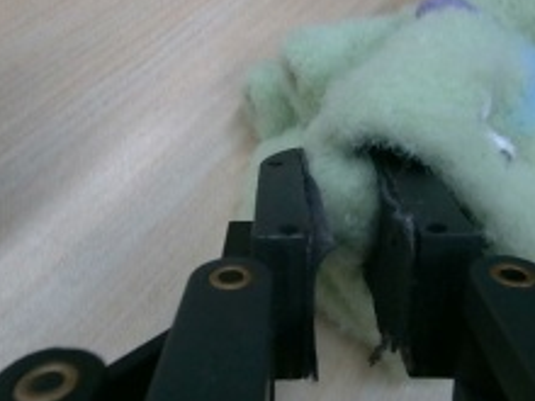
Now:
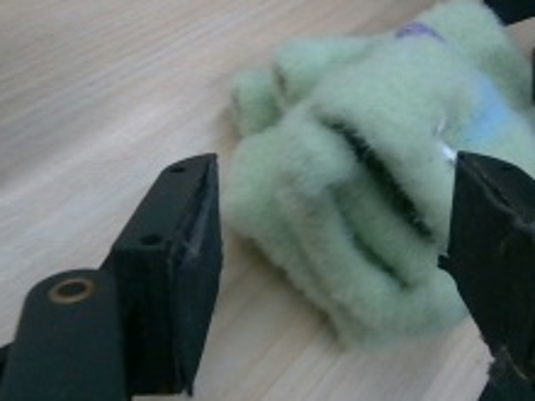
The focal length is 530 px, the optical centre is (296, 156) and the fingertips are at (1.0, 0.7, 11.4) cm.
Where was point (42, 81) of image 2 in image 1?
[13, 124]
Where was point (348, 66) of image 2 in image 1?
[357, 64]
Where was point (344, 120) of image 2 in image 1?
[367, 134]
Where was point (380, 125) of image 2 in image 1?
[414, 122]
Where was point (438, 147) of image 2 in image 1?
[489, 137]
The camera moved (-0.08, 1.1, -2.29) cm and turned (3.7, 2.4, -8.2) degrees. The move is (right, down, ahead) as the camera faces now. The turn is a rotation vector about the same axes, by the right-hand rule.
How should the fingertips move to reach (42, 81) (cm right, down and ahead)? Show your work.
Match in image 1: (13, 124)
Lens distortion: small
Corrected for the turn = (13, 124) rotated by (-3.7, -2.4, 8.2) degrees = (-10, 115)
Disparity in x = -10 - 42 = -52 px
Pixels from centre = -10 - 296 = -306 px
Depth = (focal length * move right - pixels from centre * move ahead) / disparity = (530 * (-0.08) - (-306) * (-2.29)) / (-52) = (-42.4 - 700.74) / (-52) = -743.14 / (-52) = 14.3 cm
Right of the camera = (x - centre x) * depth / focal length = (42 - 296) * 14.3 / 530 = -6.9 cm
Down from the camera = (y - centre y) * depth / focal length = (81 - 156) * 14.3 / 530 = -2.0 cm
Offset = (right, down, depth) - fingertips = (-6.9, -2.0, 14.3) - (1.0, 0.7, 11.4) = (-7.9, -2.7, 2.9) cm
Between the fingers? no
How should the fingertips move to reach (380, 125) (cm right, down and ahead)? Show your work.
Match in image 1: (414, 122)
Lens distortion: small
Corrected for the turn = (414, 122) rotated by (-3.7, -2.4, 8.2) degrees = (392, 172)
Disparity in y = 172 - 125 = 47 px
Pixels from centre = 172 - 156 = 16 px
Depth = (focal length * move down - pixels from centre * move ahead) / disparity = (530 * 1.1 - 16 * (-2.29)) / 47 = (583 - (-36.64)) / 47 = 619.64 / 47 = 13.2 cm
Right of the camera = (x - centre x) * depth / focal length = (380 - 296) * 13.2 / 530 = 2.1 cm
Down from the camera = (y - centre y) * depth / focal length = (125 - 156) * 13.2 / 530 = -0.8 cm
Offset = (right, down, depth) - fingertips = (2.1, -0.8, 13.2) - (1.0, 0.7, 11.4) = (1.1, -1.5, 1.8) cm
Between the fingers? no
